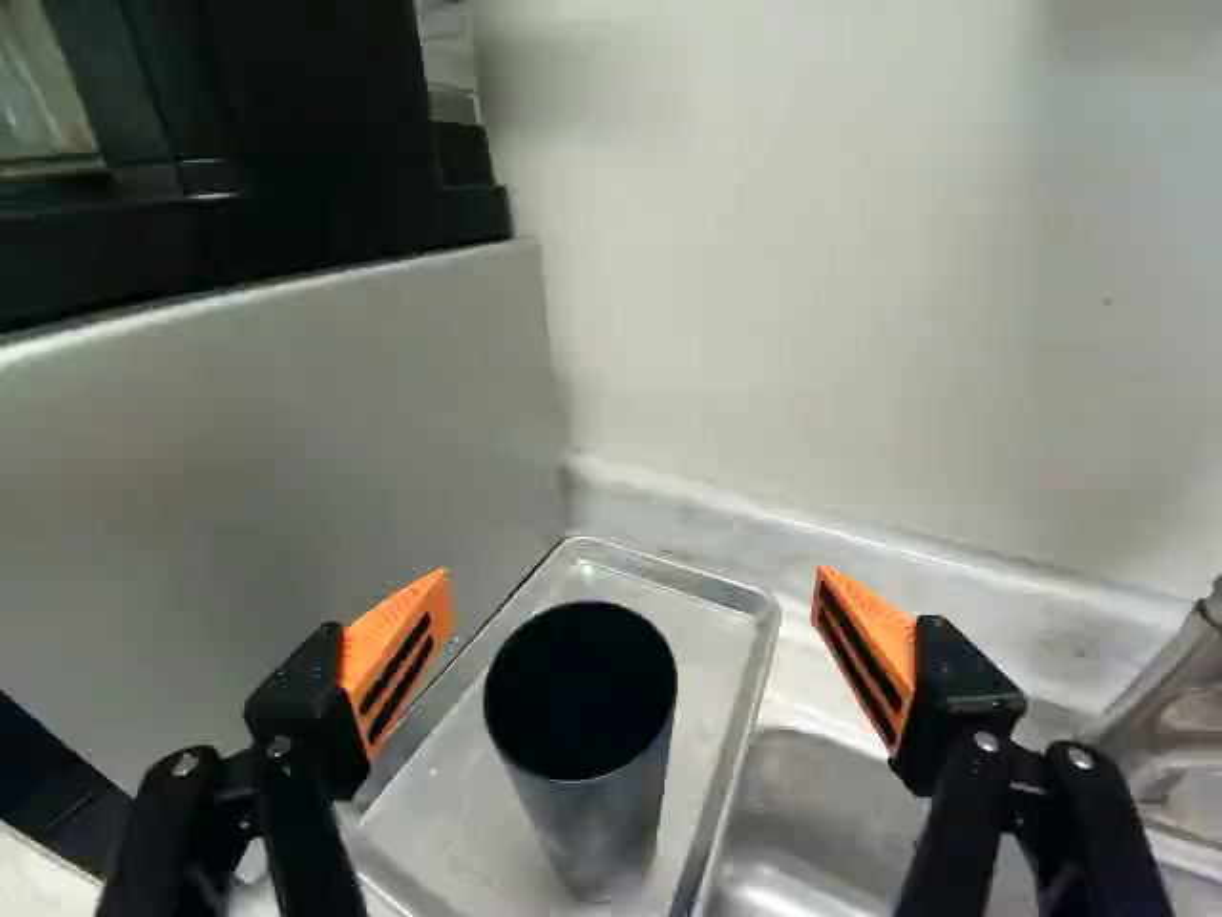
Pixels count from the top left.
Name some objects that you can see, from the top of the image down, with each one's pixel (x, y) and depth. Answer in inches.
black metal cup: [579, 702], 10.5 in
stainless steel sink: [816, 826], 15.2 in
metal tray: [445, 835], 11.6 in

